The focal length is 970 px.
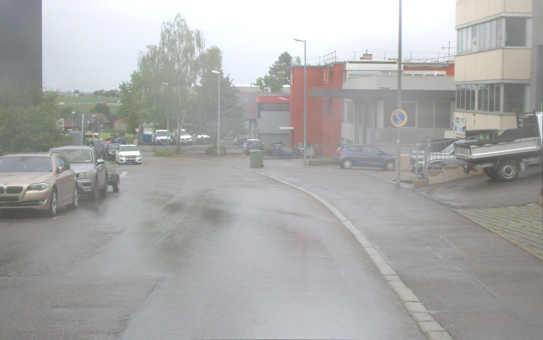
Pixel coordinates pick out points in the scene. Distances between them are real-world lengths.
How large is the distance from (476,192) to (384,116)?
43.0 meters

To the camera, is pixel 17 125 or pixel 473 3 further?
pixel 473 3

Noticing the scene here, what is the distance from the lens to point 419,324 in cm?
853

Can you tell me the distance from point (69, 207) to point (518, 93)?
1357 inches

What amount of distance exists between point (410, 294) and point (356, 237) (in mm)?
6286

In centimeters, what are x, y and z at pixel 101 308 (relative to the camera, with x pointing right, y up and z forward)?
(-161, -135, 926)

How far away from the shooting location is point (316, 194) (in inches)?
1159

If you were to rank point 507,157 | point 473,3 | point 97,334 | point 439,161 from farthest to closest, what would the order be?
point 473,3, point 439,161, point 507,157, point 97,334

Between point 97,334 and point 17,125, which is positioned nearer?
point 97,334

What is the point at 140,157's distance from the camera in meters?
75.6

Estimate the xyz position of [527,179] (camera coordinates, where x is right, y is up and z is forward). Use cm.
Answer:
(785, -40, 2950)

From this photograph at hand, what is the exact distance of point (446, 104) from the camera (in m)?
70.4

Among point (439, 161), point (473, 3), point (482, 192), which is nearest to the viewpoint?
point (482, 192)

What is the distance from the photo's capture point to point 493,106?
51.9m

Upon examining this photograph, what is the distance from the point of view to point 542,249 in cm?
1374

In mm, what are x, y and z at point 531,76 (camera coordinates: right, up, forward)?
(12954, 4408, 47947)

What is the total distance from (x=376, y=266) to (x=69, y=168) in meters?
12.0

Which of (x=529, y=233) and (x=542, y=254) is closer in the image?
(x=542, y=254)

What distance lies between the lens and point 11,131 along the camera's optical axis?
119 feet

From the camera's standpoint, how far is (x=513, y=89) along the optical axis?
158 feet

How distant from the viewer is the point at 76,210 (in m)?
23.4

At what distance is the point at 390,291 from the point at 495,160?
20288 mm

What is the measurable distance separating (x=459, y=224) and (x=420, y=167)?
21.8 meters
